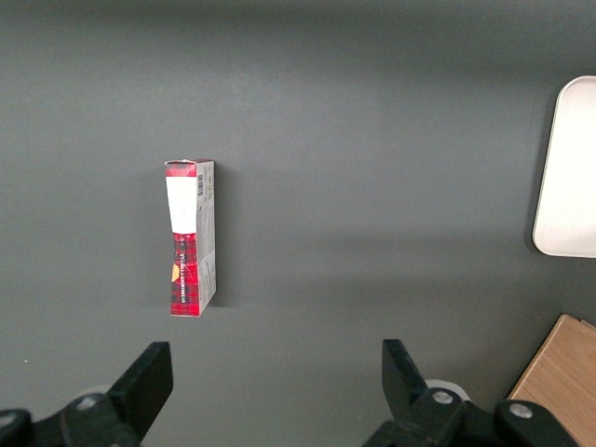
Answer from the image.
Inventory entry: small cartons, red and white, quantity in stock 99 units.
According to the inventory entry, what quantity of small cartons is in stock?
99 units
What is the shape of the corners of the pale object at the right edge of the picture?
Rounded
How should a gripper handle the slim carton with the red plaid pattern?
Grip it gently across its narrow sides so that the carton is not crushed.
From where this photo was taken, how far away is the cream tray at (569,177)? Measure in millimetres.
Close to 532 mm.
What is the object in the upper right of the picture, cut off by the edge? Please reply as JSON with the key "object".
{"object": "white tray"}
